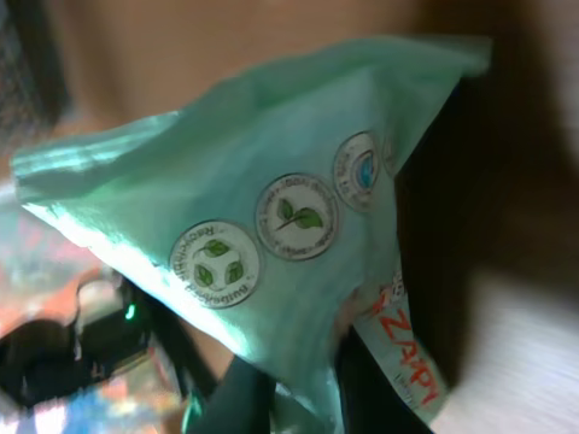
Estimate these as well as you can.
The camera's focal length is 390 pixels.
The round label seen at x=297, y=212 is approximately 1.7 cm in width.
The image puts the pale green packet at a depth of 8.0 cm.
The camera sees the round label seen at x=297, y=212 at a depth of 8.0 cm.
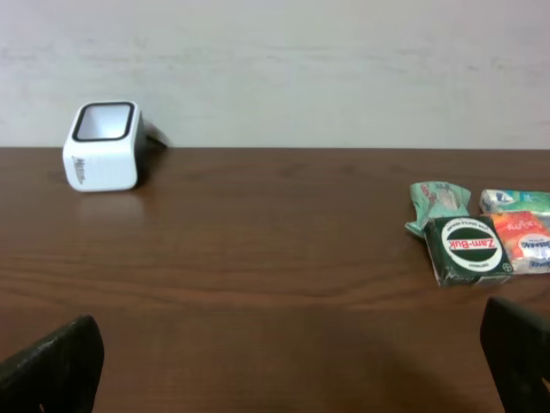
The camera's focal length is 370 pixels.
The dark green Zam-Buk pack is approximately 6.4 cm in width.
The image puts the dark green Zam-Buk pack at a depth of 34.3 cm.
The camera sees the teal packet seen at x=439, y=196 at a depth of 42.1 cm.
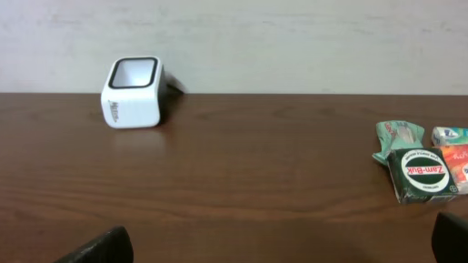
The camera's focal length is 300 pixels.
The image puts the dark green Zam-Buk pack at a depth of 33.5 cm.
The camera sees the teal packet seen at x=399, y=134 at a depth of 41.7 cm.
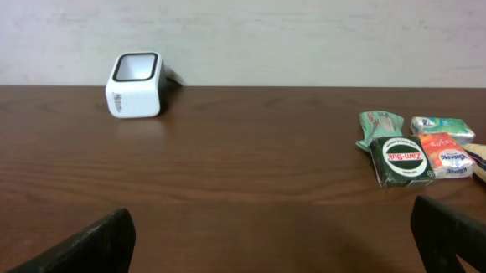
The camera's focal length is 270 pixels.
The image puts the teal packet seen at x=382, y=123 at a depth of 41.7 cm.
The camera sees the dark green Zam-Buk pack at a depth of 33.5 cm.
